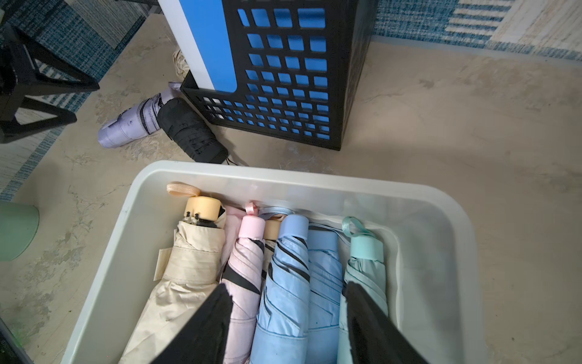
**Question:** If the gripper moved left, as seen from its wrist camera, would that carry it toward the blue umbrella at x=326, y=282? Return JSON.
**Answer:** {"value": "no"}

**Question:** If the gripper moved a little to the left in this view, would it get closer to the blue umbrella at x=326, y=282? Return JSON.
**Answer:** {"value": "no"}

